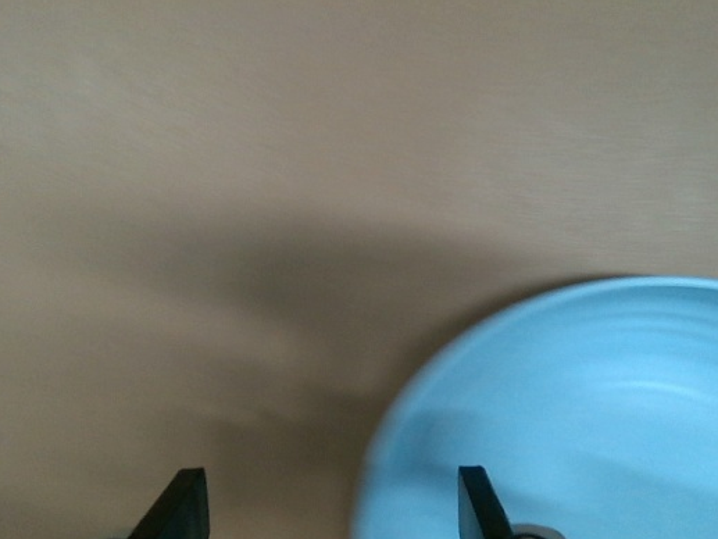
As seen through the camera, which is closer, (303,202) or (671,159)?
(671,159)

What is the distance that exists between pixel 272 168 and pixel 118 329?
3.86 inches

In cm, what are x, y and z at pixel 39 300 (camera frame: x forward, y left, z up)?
(24.0, 14.3, -1.4)

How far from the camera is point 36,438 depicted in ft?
0.81

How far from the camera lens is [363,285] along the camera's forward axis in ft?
0.68

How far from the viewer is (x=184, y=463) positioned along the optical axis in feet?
0.75

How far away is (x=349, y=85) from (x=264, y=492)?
167 millimetres

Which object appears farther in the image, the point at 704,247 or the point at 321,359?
the point at 321,359

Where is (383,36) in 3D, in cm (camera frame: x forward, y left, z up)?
(19.9, -0.9, 8.5)

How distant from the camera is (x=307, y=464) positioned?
0.710 feet

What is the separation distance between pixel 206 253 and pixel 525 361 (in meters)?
0.13

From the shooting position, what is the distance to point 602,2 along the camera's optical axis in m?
0.18

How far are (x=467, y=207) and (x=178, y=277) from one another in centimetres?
12.1

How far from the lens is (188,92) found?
8.57 inches

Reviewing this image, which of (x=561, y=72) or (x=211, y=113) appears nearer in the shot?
(x=561, y=72)

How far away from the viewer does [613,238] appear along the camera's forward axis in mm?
185

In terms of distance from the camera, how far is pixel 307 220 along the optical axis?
21.0 centimetres

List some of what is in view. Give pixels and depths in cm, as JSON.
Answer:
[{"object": "blue plate", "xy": [643, 424], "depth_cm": 18.2}]
